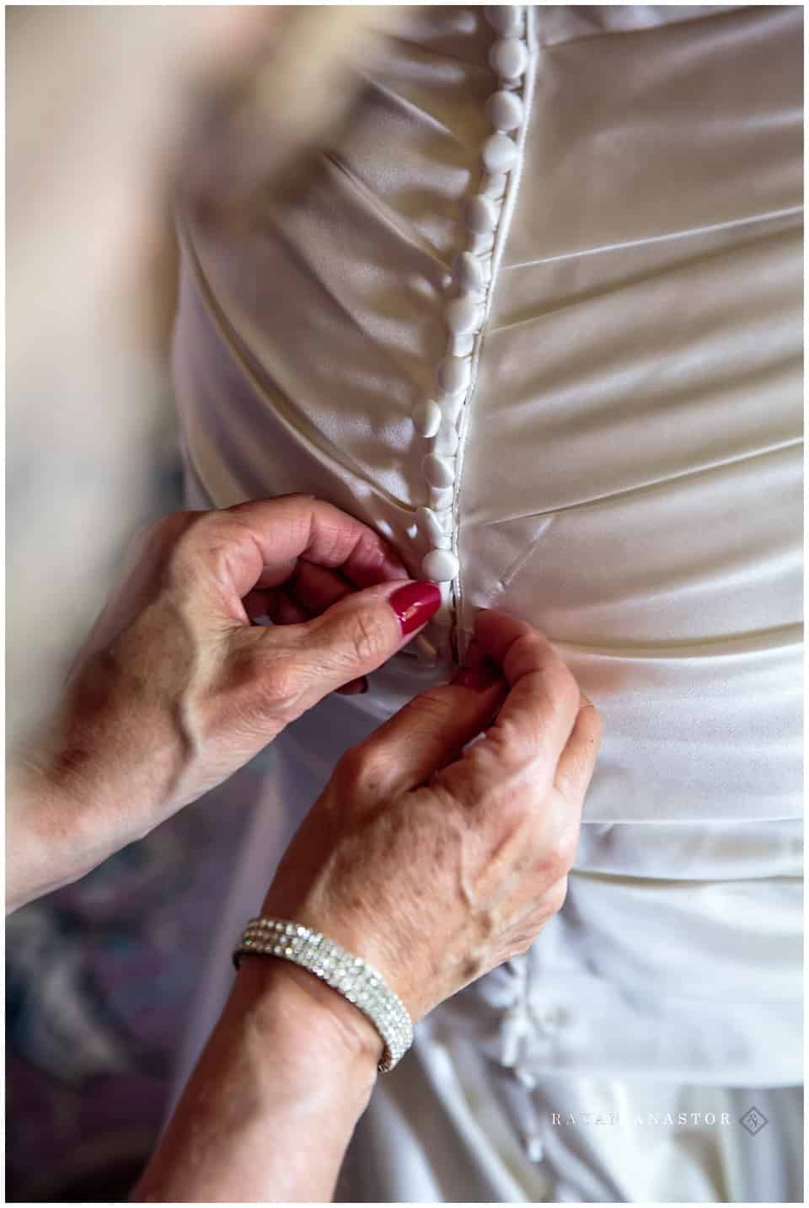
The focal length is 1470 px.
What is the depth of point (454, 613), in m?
0.533
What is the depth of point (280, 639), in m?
0.515
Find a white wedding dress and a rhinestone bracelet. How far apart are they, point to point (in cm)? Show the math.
White wedding dress: pixel (572, 522), depth ≈ 49.4 cm
Rhinestone bracelet: pixel (335, 976), depth ≈ 47.6 cm
Gap in the image plane ≈ 16.7 cm
Depth gap = 49.4 - 47.6 = 1.8 cm
Straight-line distance = √(gap in the image plane² + depth gap²) = √(16.7² + 1.8²) = 16.8 cm
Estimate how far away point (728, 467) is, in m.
0.477
